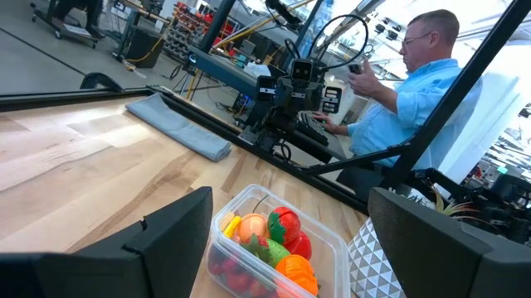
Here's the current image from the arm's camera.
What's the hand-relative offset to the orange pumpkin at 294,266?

right 2 cm; down 17 cm; forward 14 cm

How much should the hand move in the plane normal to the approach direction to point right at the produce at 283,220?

right 1 cm; down 15 cm

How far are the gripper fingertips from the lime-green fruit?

around 24 cm

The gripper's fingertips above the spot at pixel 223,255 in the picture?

yes

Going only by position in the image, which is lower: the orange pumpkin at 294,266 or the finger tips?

the orange pumpkin at 294,266

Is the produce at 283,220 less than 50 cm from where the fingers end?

yes

